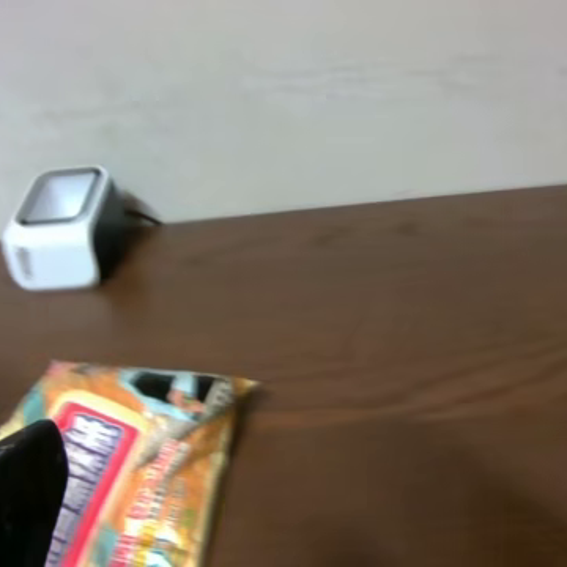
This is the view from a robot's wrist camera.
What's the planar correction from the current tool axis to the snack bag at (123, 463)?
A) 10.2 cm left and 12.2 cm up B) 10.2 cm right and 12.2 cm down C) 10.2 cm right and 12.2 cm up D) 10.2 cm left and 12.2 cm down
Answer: D
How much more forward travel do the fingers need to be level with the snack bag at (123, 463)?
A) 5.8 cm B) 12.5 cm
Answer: B
